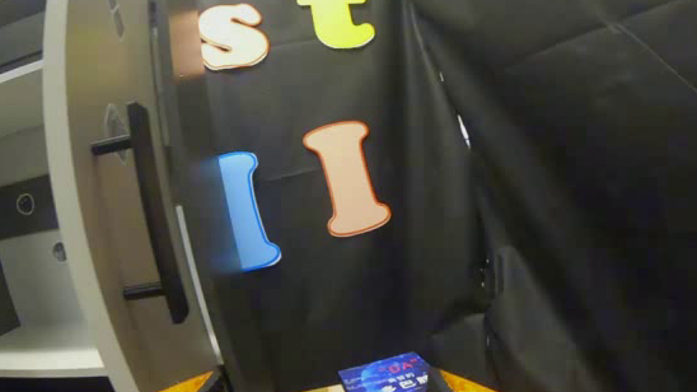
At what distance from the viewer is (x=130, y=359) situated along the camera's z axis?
184 millimetres

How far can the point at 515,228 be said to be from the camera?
0.955m

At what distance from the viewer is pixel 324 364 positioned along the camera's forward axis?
3.208 feet

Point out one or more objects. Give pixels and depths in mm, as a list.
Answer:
- blue-covered book (391, 382): 656 mm

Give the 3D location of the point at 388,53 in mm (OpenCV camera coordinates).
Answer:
(116, -456, 1086)

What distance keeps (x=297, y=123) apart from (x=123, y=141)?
0.835m

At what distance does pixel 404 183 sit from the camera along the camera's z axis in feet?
3.529

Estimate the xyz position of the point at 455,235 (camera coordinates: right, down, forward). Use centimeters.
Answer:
(28.2, 11.4, 104.0)

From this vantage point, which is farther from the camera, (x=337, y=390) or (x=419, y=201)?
(x=419, y=201)

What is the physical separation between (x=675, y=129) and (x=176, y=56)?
675 millimetres

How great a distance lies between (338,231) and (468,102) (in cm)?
49.2

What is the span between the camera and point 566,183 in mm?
740

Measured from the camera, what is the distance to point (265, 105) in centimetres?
101.2

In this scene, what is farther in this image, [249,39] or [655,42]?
[249,39]

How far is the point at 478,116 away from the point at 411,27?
1.243 feet

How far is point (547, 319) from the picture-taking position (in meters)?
0.884

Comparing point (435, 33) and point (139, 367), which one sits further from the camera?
point (435, 33)

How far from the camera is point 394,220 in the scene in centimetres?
106.1
